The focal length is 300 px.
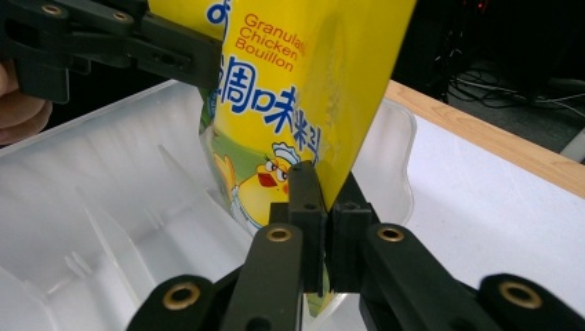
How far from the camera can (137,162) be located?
18.5cm

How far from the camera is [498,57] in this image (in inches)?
58.85

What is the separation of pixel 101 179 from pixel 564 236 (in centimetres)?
30.2

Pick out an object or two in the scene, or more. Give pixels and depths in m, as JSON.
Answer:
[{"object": "container", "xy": [104, 200], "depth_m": 0.181}]

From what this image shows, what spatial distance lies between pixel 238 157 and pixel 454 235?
164mm

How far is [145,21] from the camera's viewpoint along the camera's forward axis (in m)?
0.120

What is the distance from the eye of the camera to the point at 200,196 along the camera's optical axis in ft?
0.734

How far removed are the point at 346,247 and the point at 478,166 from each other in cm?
22.6

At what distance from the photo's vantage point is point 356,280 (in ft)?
0.255

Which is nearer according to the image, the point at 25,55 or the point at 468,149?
the point at 25,55

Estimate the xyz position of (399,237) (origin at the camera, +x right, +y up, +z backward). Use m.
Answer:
(0.024, -0.016, -0.067)

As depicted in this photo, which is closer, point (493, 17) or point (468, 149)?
point (468, 149)

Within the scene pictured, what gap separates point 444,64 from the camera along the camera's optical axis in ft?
4.591

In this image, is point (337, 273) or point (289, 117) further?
point (289, 117)

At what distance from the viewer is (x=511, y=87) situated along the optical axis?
1481mm

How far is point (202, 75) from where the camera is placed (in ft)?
0.428

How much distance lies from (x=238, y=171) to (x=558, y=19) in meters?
1.539

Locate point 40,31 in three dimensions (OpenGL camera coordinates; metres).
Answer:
(-0.090, 0.048, -0.107)
